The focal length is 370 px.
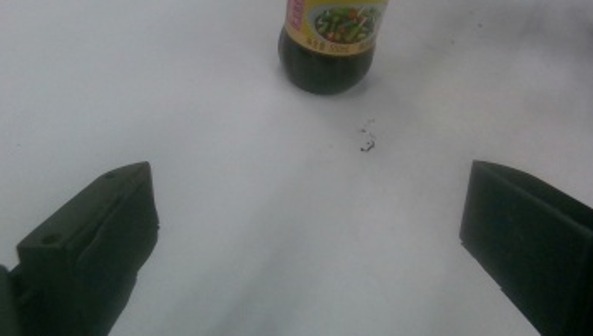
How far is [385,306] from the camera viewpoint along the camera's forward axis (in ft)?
0.574

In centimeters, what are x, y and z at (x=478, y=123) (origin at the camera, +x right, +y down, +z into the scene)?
(12.6, -3.1, 26.2)

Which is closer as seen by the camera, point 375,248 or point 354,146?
point 375,248

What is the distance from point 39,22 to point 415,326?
12.82 inches

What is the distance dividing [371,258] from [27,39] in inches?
11.07

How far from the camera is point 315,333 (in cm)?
16.3

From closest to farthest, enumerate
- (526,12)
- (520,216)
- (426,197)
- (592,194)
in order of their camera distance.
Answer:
(520,216)
(426,197)
(592,194)
(526,12)

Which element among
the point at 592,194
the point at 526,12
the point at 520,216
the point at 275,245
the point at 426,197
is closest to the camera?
the point at 520,216

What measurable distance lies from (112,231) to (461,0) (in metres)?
0.399

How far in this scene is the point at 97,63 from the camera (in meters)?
0.248

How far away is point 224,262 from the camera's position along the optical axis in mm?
176

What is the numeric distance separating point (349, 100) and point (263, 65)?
0.069 m

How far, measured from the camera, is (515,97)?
284mm

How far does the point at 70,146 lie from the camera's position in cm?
20.3

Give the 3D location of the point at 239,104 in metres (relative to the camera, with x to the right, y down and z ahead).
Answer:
(-0.038, -0.042, 0.242)

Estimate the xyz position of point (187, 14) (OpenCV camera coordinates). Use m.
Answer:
(-0.091, -0.128, 0.296)

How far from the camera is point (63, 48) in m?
0.253

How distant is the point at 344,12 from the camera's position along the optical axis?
0.669 ft

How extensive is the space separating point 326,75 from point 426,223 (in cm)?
10.8

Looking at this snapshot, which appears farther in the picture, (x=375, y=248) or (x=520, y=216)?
(x=375, y=248)

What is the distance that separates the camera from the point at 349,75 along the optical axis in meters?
0.242

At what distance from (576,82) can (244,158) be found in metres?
0.280

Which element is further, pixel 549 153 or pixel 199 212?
pixel 549 153
